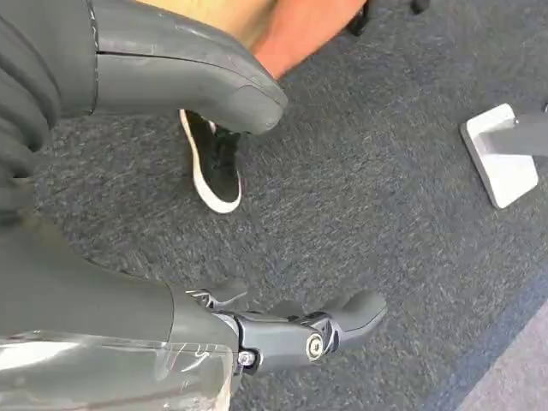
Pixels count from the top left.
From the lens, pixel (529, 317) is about 128.7 centimeters away.
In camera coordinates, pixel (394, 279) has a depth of 108.2 centimeters.
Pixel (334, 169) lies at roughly 107.0 centimeters from the camera.
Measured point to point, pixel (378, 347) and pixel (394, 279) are 19.9 centimeters apart.
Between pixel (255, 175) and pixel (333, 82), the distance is 41.3 centimeters.
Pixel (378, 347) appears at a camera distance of 101.8 centimeters.
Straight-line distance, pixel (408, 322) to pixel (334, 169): 50.1 centimeters.
